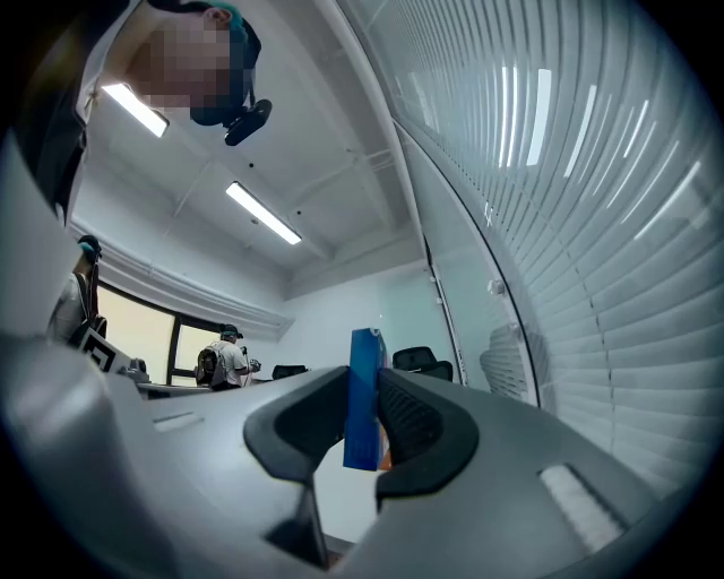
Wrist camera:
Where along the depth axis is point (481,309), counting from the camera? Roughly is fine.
around 0.57 meters

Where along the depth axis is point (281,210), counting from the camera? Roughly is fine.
around 2.37 meters

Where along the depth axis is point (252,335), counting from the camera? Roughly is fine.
around 2.88 meters

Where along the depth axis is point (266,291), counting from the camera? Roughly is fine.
around 3.28 meters

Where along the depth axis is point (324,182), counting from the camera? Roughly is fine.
around 2.25 meters

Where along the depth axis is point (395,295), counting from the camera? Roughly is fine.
around 2.58 meters

